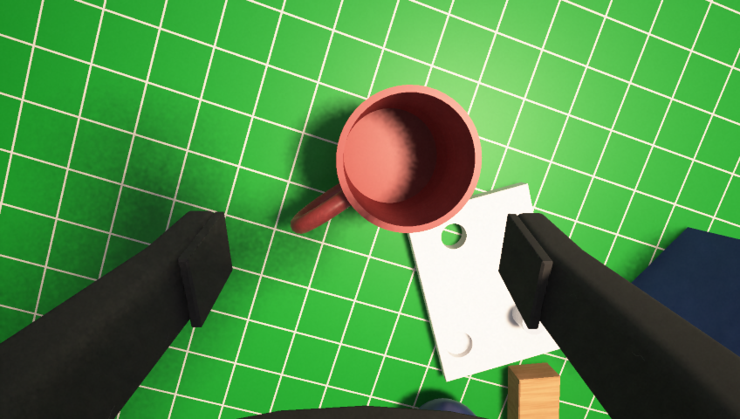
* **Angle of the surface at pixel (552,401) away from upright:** 90°
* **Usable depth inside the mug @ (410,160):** 7.4 centimetres
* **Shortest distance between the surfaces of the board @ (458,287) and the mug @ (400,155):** 0.7 centimetres
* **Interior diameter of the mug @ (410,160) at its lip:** 6.7 centimetres
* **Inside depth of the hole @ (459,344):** 0.5 centimetres
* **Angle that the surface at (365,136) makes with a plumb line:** 90°
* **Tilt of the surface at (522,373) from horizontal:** 90°
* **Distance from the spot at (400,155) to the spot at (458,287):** 10.2 centimetres
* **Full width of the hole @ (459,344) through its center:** 2.0 centimetres
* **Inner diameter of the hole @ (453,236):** 1.8 centimetres
